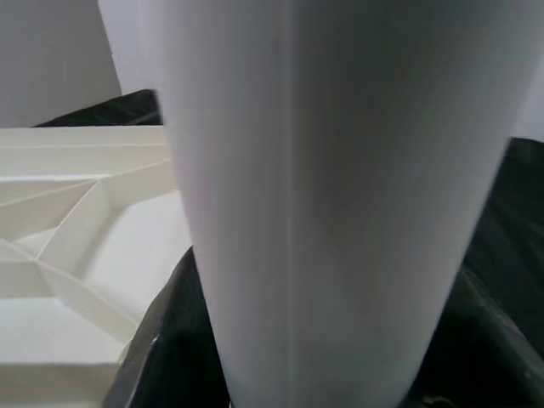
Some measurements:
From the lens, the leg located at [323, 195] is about 4.9 centimetres away.
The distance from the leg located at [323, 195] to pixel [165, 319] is 3.4 centimetres.
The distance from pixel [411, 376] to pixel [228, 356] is 3.3 centimetres.
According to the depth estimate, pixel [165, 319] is 5.9 centimetres from the camera.
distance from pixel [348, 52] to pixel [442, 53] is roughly 1.1 centimetres
